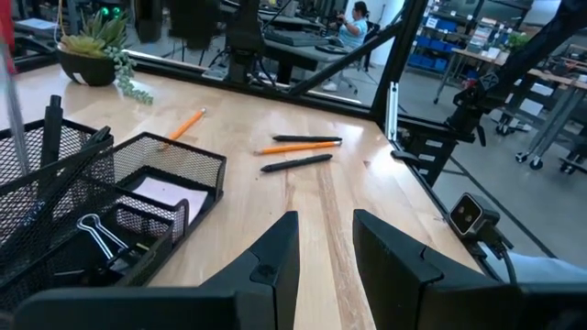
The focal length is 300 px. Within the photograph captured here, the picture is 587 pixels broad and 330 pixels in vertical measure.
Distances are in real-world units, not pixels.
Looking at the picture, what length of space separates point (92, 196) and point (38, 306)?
0.210 meters

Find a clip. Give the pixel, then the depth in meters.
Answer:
[90, 229], 0.207 meters

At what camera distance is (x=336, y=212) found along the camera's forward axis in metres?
0.367

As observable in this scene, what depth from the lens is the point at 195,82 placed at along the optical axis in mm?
690

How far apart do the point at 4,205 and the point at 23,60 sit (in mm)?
541

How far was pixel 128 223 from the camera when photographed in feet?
0.813

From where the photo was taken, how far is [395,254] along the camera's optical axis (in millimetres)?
70

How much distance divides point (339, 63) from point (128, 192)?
56.8 cm

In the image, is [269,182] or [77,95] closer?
[269,182]

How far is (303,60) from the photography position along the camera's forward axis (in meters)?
1.147

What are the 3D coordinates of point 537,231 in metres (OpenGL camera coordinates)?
(1.749, -0.457, -2.122)

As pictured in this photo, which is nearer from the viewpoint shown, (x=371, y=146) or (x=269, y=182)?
(x=269, y=182)

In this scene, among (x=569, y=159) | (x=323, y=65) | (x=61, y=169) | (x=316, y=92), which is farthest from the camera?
(x=569, y=159)

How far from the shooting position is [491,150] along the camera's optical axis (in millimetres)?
3589

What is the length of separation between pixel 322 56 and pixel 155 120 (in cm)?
80.7

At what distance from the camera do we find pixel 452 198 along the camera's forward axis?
227.0 centimetres

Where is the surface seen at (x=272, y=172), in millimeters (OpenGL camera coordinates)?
(-32, -6, -415)

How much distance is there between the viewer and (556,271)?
0.616 meters
